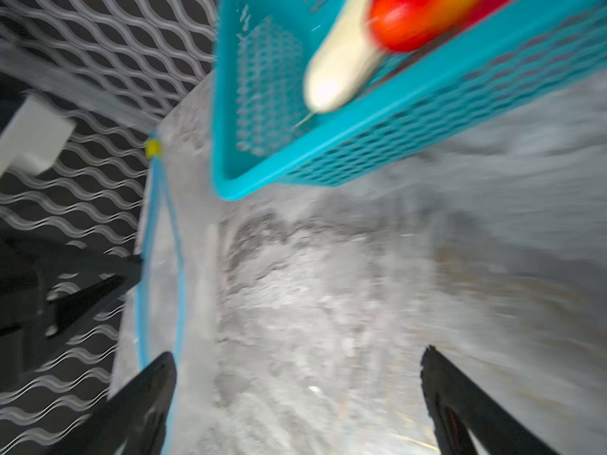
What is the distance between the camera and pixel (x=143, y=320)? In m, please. Roughly 0.470 m from the viewpoint.
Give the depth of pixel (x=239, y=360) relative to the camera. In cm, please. That's 28.3 cm.
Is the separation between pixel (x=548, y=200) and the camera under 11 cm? No
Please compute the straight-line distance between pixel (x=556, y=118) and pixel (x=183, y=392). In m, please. Approximately 0.448 m.
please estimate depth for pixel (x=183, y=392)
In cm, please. Looks like 34.2 cm.
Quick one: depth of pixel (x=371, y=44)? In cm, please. I'd say 19.5 cm.
